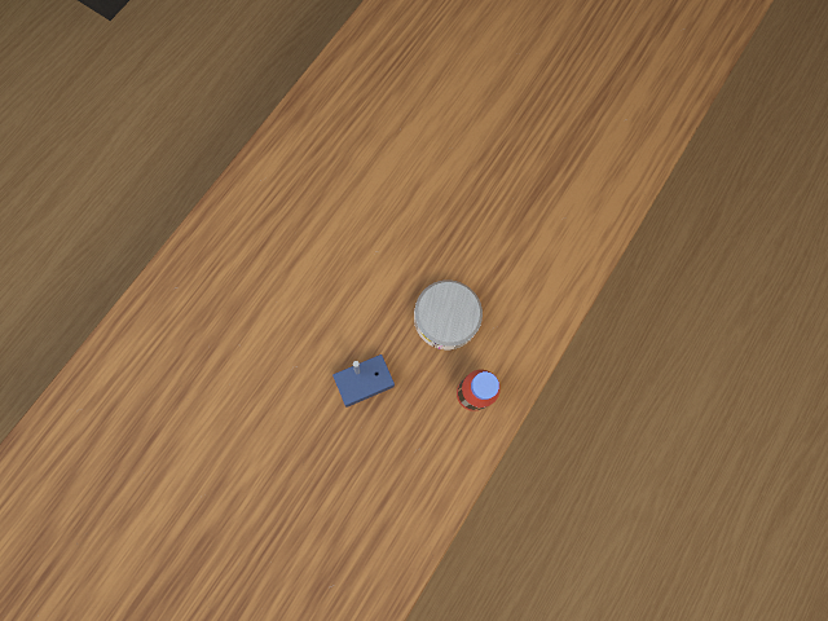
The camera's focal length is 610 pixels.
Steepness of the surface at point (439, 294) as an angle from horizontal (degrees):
0
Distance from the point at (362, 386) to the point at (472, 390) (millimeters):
137
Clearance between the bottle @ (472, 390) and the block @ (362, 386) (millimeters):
79
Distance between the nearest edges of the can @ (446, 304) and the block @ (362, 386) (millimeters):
56
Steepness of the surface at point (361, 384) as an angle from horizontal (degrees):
0
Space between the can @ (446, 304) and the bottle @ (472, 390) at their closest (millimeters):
39
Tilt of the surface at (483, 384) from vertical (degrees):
90
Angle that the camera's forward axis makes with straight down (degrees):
14
